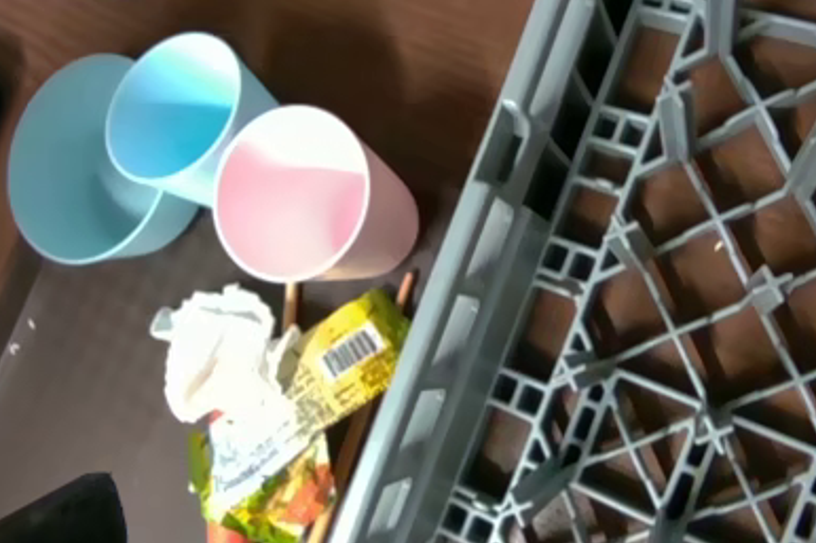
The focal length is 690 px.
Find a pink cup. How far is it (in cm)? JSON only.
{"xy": [318, 210], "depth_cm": 33.3}
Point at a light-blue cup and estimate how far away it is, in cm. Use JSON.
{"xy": [191, 94], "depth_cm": 34.3}
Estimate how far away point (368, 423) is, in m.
0.352
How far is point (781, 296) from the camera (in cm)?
22.8
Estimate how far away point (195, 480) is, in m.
0.332
